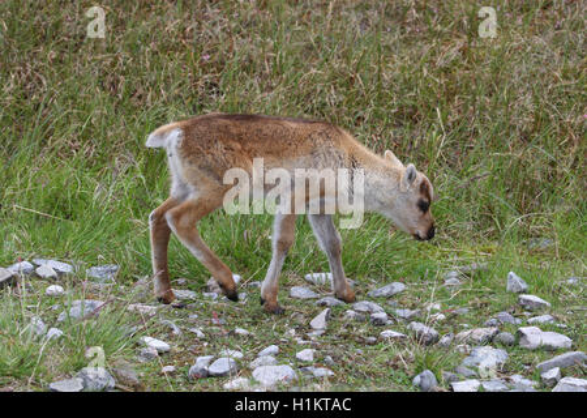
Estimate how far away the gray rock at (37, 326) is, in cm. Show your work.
Edges: (37, 316), (37, 335)
Physical size ≈ 11.0 cm
Apparent size = 335 − 316 = 19 px
Focal length ≈ 830 px
Distance from the camera = focal length × physical size / apparent size = 830 × 11.0 / 19 = 480.5 cm
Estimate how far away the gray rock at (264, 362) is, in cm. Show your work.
Edges: (249, 364), (275, 358)
Physical size ≈ 15.8 cm
Apparent size = √((275 − 249)² + (364 − 358)²) = 27 px
Distance from the camera = focal length × physical size / apparent size = 830 × 15.8 / 27 = 485.7 cm
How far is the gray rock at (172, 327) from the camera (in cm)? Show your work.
Edges: (161, 319), (180, 335)
Physical size ≈ 16.4 cm
Apparent size = √((180 − 161)² + (335 − 319)²) = 25 px
Distance from the camera = focal length × physical size / apparent size = 830 × 16.4 / 25 = 544.5 cm
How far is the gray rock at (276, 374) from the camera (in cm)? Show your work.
Edges: (252, 376), (296, 375)
Physical size ≈ 25.2 cm
Apparent size = √((296 − 252)² + (376 − 375)²) = 44 px
Distance from the camera = focal length × physical size / apparent size = 830 × 25.2 / 44 = 475.4 cm
